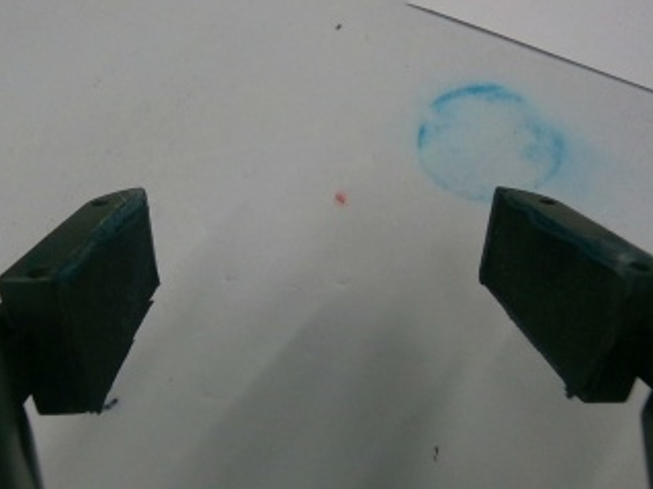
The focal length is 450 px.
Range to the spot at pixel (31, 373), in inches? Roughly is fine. 3
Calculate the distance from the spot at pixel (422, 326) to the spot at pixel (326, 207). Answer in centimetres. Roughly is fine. 5
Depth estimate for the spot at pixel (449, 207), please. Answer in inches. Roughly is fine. 6
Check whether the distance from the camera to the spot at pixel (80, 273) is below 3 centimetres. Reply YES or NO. NO
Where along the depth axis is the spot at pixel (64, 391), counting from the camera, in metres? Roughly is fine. 0.07
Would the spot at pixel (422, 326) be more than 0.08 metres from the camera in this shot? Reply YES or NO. YES
